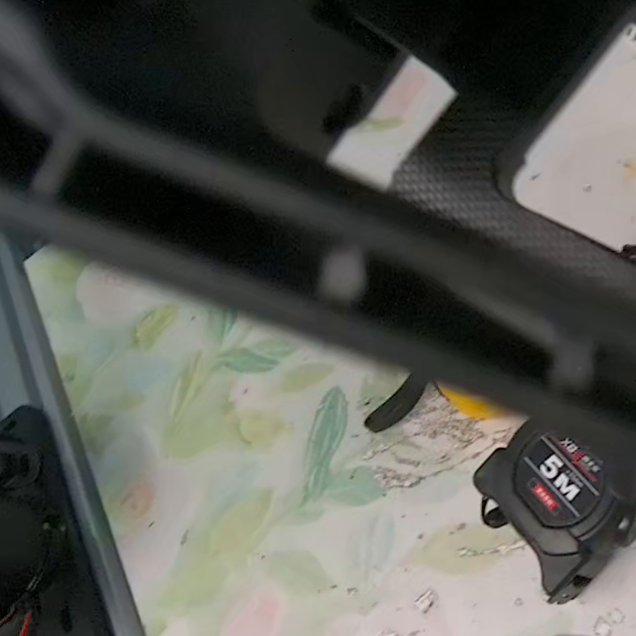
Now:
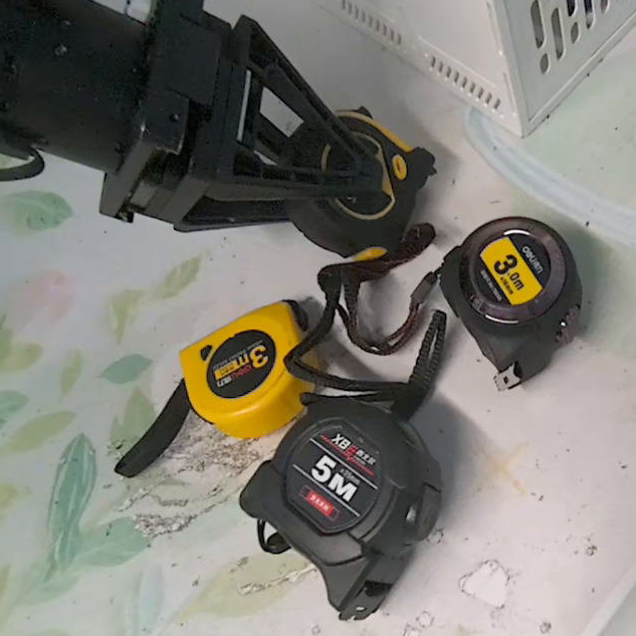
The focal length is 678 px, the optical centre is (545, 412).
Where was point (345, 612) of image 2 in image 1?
[553, 597]
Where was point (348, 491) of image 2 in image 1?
[571, 491]
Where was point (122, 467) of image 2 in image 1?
[369, 422]
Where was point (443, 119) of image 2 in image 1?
out of view
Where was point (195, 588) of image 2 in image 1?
[419, 540]
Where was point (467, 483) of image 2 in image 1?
out of view
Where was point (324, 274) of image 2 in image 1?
hidden
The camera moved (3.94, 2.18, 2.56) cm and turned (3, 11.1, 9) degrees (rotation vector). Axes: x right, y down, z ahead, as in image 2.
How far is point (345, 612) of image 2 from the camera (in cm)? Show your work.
In image 1: (553, 597)
Lens distortion: small, but non-square pixels can throw off triangulation
Estimated depth ≈ 26.7 cm
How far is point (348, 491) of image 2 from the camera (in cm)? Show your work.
In image 1: (571, 491)
Lens distortion: small
Corrected for the turn = (571, 491) rotated by (-3, -11.1, -9) degrees = (454, 533)
Shift in x = 454 - 348 = 106 px
Pixels from centre = 454 - 545 = -91 px
Depth = (focal length × move right - pixels from centre × move ahead) / shift = (678 × 3.94 - (-91) × 2.56) / 106 = (2671.32 - (-232.96)) / 106 = 2904.28 / 106 = 27.4 cm
